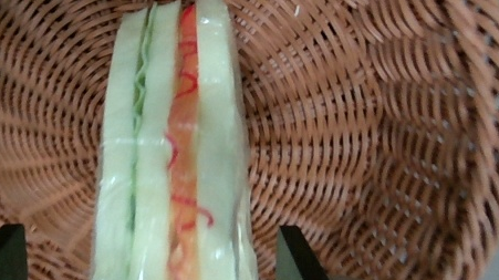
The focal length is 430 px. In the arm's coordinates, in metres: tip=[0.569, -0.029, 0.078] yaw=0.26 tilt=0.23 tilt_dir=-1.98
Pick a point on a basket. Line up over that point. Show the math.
Basket: at (361, 44)
Going straight down, the gripper lands at: (154, 231)
Gap right in the image ~ 0.083 m
Gap up in the image ~ 0.060 m
Image right, in the arm's axes = (cos(yaw), sin(yaw)) = (cos(0.26), sin(0.26)) = (0.966, 0.257)
Image up, in the arm's axes = (-sin(yaw), cos(yaw)) = (-0.257, 0.966)
Move = gap right * image right + gap up * image up = 0.083 * (0.966, 0.257) + 0.060 * (-0.257, 0.966) = (0.065, 0.079) m
Target = tip + move = (0.569, -0.029) + (0.065, 0.079) = (0.634, 0.050) m
Length of the move = sqrt(0.065**2 + 0.079**2) = 0.102 m
Lined up before moving (within 0.02 m)? 0.102 >= 0.02, so no
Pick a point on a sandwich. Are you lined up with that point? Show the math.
Sandwich: at (174, 200)
Going straight down, the gripper lands at: (154, 231)
Gap right in the image ~ 0.011 m
Gap up in the image ~ 0.024 m
Image right, in the arm's axes = (cos(yaw), sin(yaw)) = (cos(0.26), sin(0.26)) = (0.966, 0.257)
Image up, in the arm's axes = (-sin(yaw), cos(yaw)) = (-0.257, 0.966)
Move = gap right * image right + gap up * image up = 0.011 * (0.966, 0.257) + 0.024 * (-0.257, 0.966) = (0.004, 0.026) m
Target = tip + move = (0.569, -0.029) + (0.004, 0.026) = (0.573, -0.003) m
Length of the move = sqrt(0.004**2 + 0.026**2) = 0.026 m
Lined up (within 0.02 m)? 0.026 >= 0.02, so no
